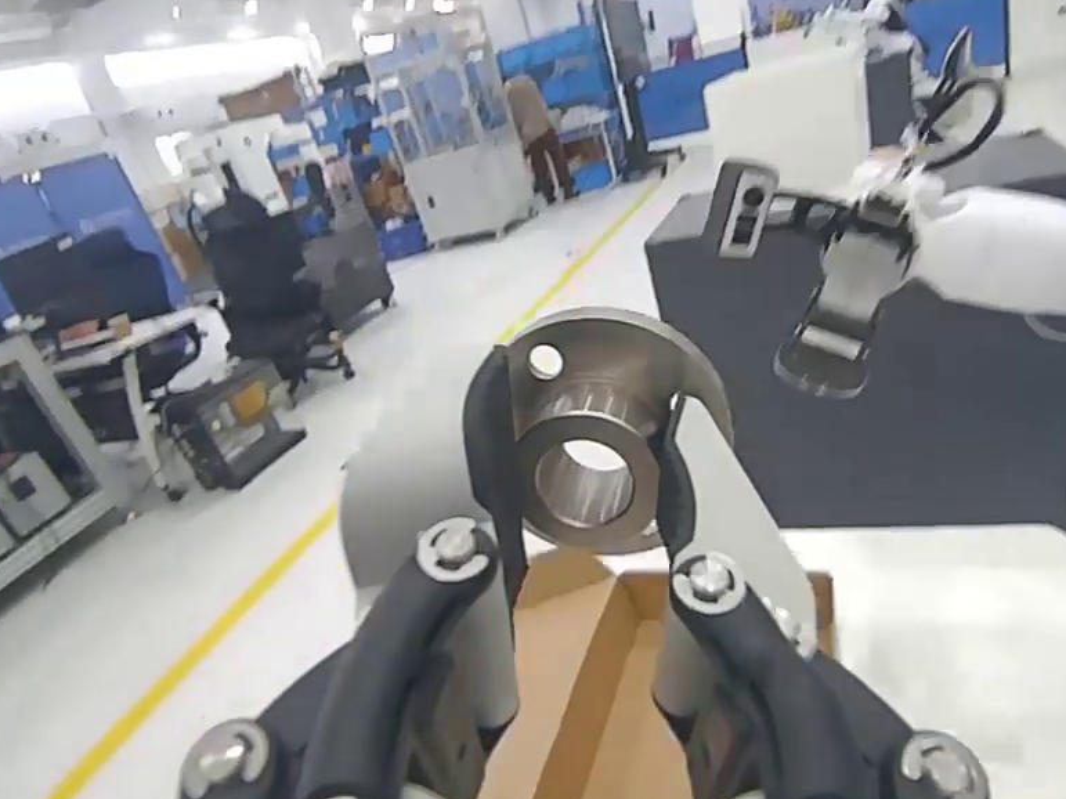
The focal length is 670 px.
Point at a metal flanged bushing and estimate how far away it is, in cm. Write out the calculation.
Location: (599, 380)
Endpoints: (609, 310), (636, 551)
Apparent span = √((636 - 609)² + (551 - 310)²) = 243 px
True span ≈ 4.8 cm
Depth = focal length × true span / apparent span = 670 × 4.8 / 243 = 13.2 cm
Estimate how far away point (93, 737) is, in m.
1.767
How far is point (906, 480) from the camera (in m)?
1.345
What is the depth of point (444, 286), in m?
5.130
